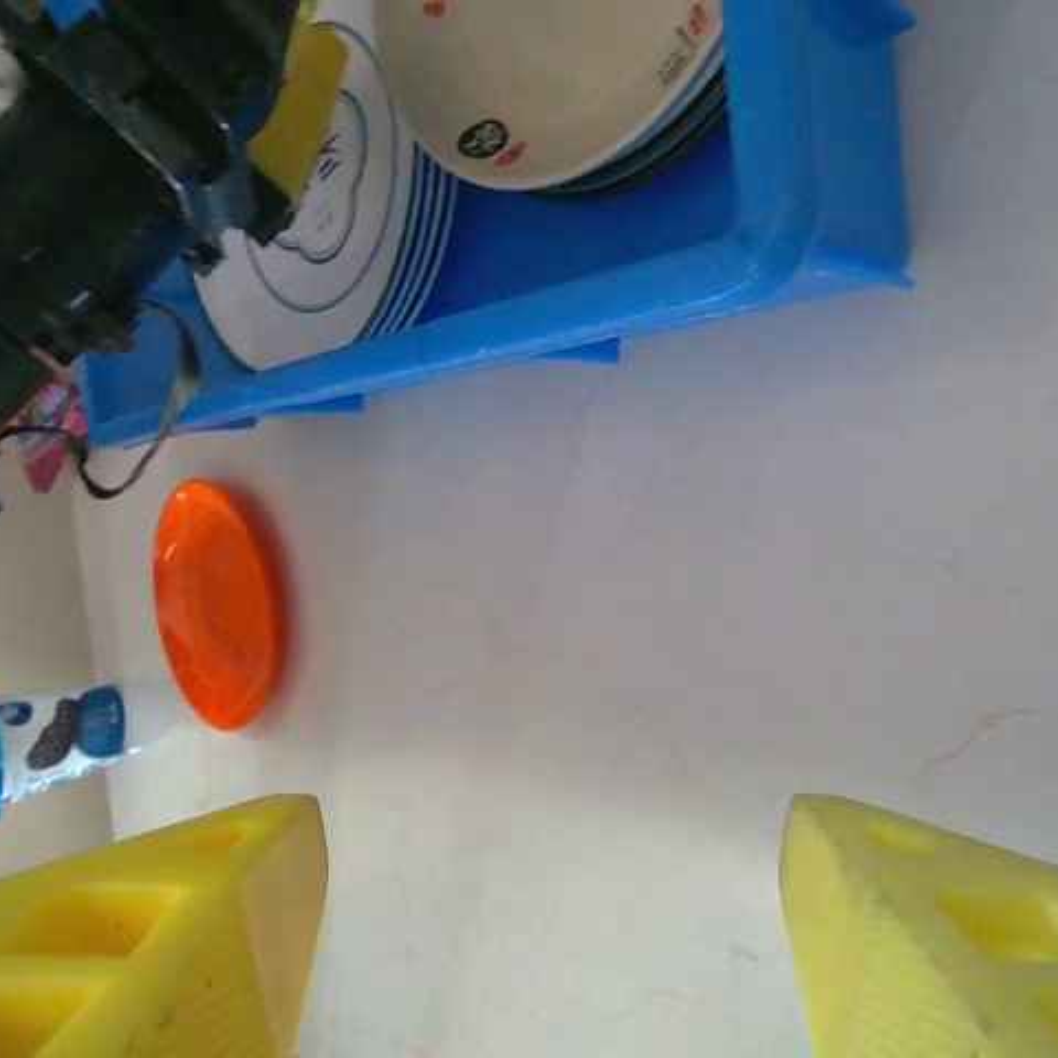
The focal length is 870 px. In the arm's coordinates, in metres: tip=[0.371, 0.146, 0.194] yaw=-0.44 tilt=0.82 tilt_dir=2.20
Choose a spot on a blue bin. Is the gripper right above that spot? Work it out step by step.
Blue bin: at (783, 210)
Going straight down, the gripper lands at: (1024, 605)
Gap right in the image ≈ -0.021 m
Gap up in the image ≈ 0.085 m
Image right, in the arm's axes = (cos(yaw), sin(yaw)) = (cos(-0.44), sin(-0.44)) = (0.905, -0.426)
Image up, in the arm's axes = (-sin(yaw), cos(yaw)) = (0.426, 0.905)
Move = gap right · image right + gap up · image up = -0.021 · (0.905, -0.426) + 0.085 · (0.426, 0.905) = (0.017, 0.086) m
Target = tip + move = (0.371, 0.146) + (0.017, 0.086) = (0.388, 0.232) m
Length of the move = √(0.017² + 0.086²) = 0.088 m
Lined up (within 0.02 m)? 0.088 ≥ 0.02, so no
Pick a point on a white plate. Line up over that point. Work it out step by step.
White plate: at (525, 93)
Going straight down, the gripper lands at: (1024, 605)
Gap right in the image ≈ -0.154 m
Gap up in the image ≈ 0.158 m
Image right, in the arm's axes = (cos(yaw), sin(yaw)) = (cos(-0.44), sin(-0.44)) = (0.905, -0.426)
Image up, in the arm's axes = (-sin(yaw), cos(yaw)) = (0.426, 0.905)
Move = gap right · image right + gap up · image up = -0.154 · (0.905, -0.426) + 0.158 · (0.426, 0.905) = (-0.072, 0.209) m
Target = tip + move = (0.371, 0.146) + (-0.072, 0.209) = (0.299, 0.355) m
Length of the move = √((-0.072)² + 0.209²) = 0.221 m
Lined up before moving (within 0.02 m)? 0.221 ≥ 0.02, so no
